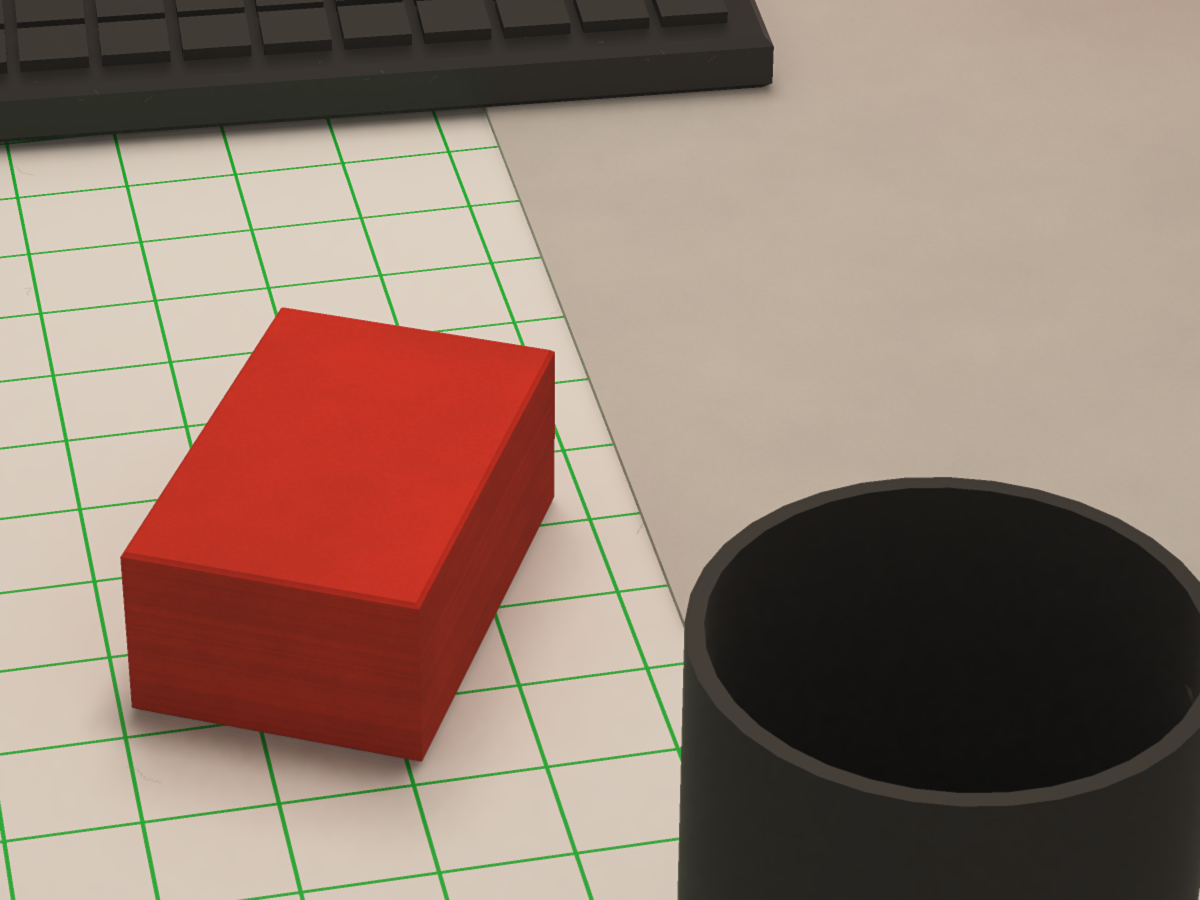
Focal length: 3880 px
Q: distance between the point at x=301, y=589 and the box at x=342, y=533?
=> 0.018 m.
the depth at the point at x=1043, y=563?
=> 0.631 m.
Any idea how far the point at x=989, y=829 is from the point at x=1043, y=563?
=> 0.078 m.
Taking depth into account, what's the distance between the point at x=790, y=21 and the point at x=293, y=687?
=> 0.300 m.
What distance is there between the point at x=15, y=13 and the point at x=78, y=46?
=> 0.028 m.
is the box at x=342, y=533 closer than 1 m to the camera
=> Yep.
